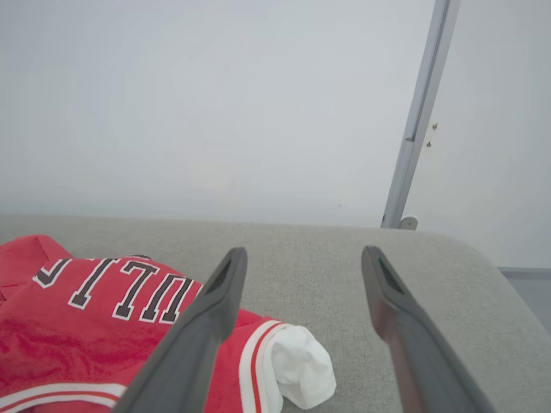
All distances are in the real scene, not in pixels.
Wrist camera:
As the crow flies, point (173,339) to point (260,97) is 48.7 cm.
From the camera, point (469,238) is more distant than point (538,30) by 24.0 cm.
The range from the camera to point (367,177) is 58.2 cm.
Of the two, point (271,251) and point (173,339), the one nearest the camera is point (173,339).
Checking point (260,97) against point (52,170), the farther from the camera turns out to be point (52,170).
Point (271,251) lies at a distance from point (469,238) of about 57.9 cm.
